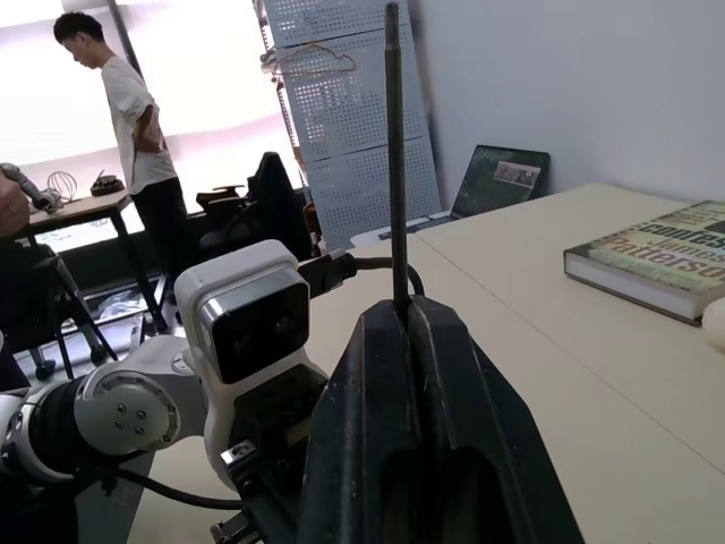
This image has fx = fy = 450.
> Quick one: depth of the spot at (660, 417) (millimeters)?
325 mm
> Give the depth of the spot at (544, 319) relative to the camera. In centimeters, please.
47.9 cm
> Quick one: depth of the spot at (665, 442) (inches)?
12.0 in
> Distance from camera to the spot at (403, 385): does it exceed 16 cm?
No
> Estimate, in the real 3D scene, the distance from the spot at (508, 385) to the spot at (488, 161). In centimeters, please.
128.2 cm
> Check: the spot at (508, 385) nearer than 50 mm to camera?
No
